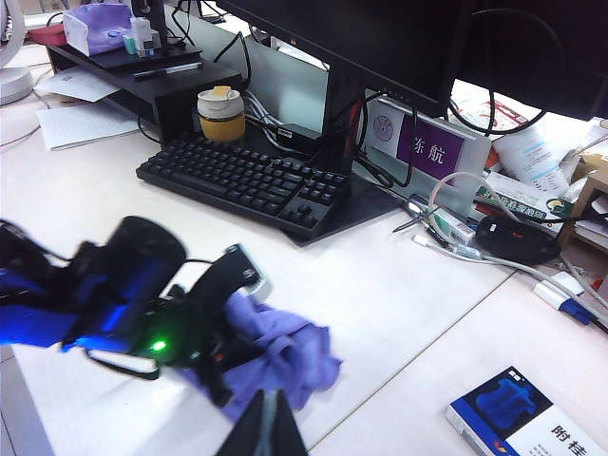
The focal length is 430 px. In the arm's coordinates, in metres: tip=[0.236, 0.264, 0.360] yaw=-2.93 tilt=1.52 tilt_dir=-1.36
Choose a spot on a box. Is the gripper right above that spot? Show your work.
Box: pixel (505, 418)
Spot straight below the gripper: below the picture
Error right in the picture ≈ 0.213 m
Error up in the picture ≈ 0.195 m
Picture right, in the arm's axes = (cos(yaw), sin(yaw)) = (cos(-2.93), sin(-2.93)) = (-0.978, -0.210)
Picture up, in the arm's axes = (-sin(yaw), cos(yaw)) = (0.210, -0.978)
Move = error right · picture right + error up · picture up = 0.213 · (-0.978, -0.210) + 0.195 · (0.210, -0.978) = (-0.167, -0.235) m
Goal = tip + move = (0.236, 0.264) + (-0.167, -0.235) = (0.069, 0.029) m
Distance to move = √((-0.167)² + (-0.235)²) = 0.288 m
Lined up (within 0.02 m)? 0.288 ≥ 0.02, so no
